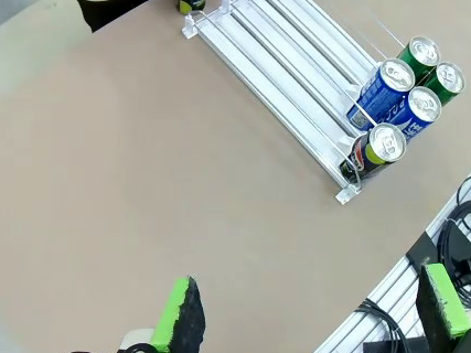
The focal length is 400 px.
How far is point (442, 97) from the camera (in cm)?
54.3
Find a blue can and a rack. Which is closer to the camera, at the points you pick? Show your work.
Blue can: pixel (417, 110), depth ≈ 49.4 cm
Rack: pixel (282, 44), depth ≈ 64.4 cm
Comparison: 49.4 < 64.4
Closer: blue can
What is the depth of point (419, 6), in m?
0.762
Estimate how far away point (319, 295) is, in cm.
54.1
